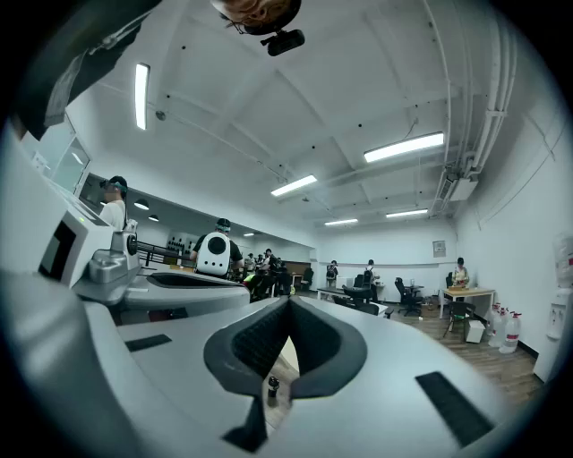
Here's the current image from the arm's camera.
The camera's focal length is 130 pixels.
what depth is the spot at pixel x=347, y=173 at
approx. 10.1 ft
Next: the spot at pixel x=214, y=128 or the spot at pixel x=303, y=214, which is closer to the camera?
the spot at pixel x=214, y=128
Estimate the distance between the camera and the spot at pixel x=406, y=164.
approx. 7.4 ft
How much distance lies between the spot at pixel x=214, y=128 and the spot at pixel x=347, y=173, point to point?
approx. 10.9 ft
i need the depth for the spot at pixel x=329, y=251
approx. 19.6 ft
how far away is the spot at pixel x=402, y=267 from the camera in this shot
approx. 12.9 ft
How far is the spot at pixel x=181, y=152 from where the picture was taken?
approx. 8.2 ft
